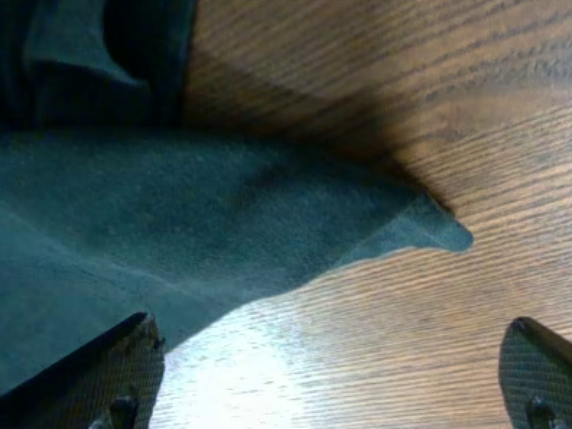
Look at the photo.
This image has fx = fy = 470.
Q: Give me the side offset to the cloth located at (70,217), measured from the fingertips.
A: 8.4 cm to the left, approximately.
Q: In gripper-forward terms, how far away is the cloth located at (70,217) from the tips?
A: 5.6 cm in the pointing direction.
